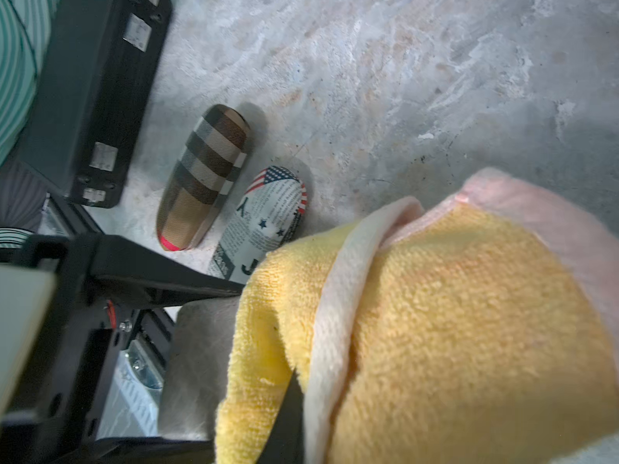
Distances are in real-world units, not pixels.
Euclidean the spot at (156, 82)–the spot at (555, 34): 0.466 meters
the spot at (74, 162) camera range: 0.362 meters
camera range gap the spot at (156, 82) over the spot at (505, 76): 0.225 meters
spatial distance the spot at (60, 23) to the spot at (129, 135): 0.215 meters
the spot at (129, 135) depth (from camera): 0.393 meters
